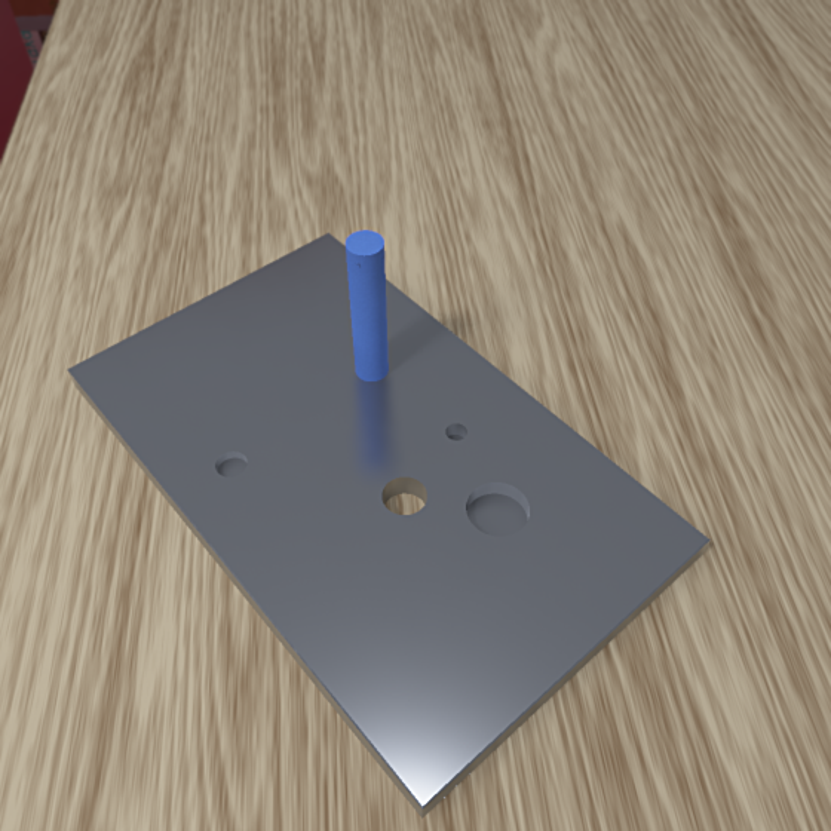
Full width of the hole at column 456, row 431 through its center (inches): 0.3
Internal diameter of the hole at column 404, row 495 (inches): 0.6
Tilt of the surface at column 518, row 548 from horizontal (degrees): 0
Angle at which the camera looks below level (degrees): 51
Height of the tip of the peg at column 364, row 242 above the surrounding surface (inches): 2.4
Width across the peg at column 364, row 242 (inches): 0.5
